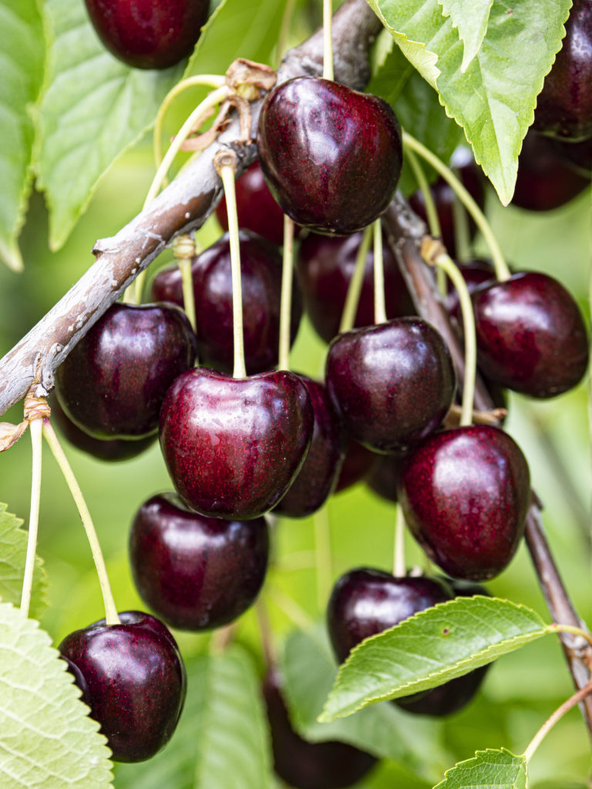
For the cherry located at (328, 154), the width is 2.4 cm.
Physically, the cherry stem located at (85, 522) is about 3.5 cm in length.
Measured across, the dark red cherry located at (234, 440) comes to 2.5 cm.
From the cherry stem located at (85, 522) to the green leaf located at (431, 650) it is 6.6 cm.
